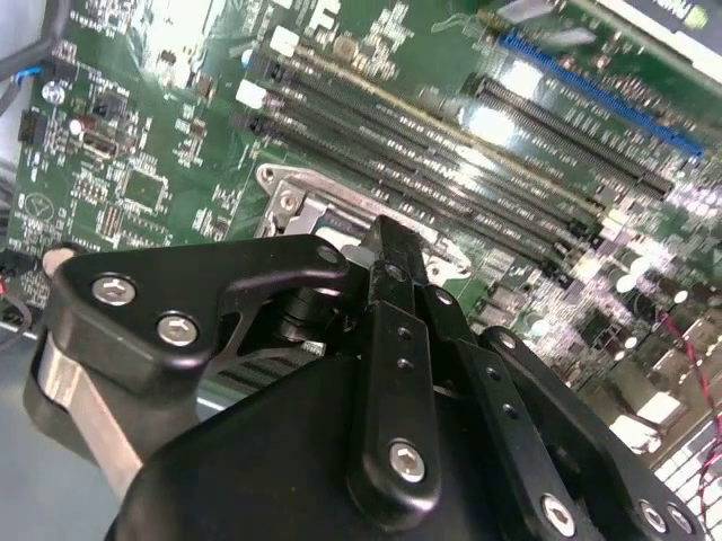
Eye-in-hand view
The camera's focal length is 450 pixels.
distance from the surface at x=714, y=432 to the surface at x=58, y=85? Best guess: 0.303m.
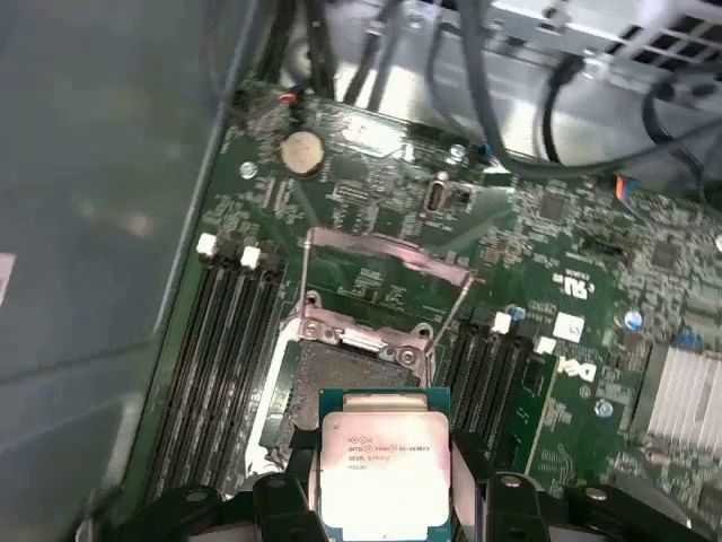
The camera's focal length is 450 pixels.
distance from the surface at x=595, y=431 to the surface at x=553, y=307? Best guess: 0.063m.
